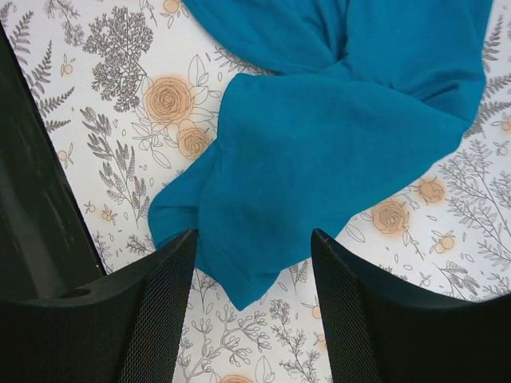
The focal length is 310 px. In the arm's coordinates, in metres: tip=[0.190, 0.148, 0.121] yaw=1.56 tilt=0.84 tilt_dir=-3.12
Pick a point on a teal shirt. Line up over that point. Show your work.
Teal shirt: pixel (371, 96)
Where the gripper would land: (259, 218)
Offset right in the picture ≈ 0.073 m
Offset up in the picture ≈ 0.082 m
Picture right, in the arm's axes = (cos(yaw), sin(yaw)) = (cos(1.56), sin(1.56)) = (0.011, 1.000)
Picture up, in the arm's axes = (-sin(yaw), cos(yaw)) = (-1.000, 0.011)
Move = offset right * picture right + offset up * picture up = 0.073 * (0.011, 1.000) + 0.082 * (-1.000, 0.011) = (-0.081, 0.074) m
Goal = tip + move = (0.190, 0.148) + (-0.081, 0.074) = (0.109, 0.222) m
Distance to move = sqrt((-0.081)^2 + 0.074^2) = 0.110 m
Lined up to begin with (within 0.02 m)? 0.110 >= 0.02, so no
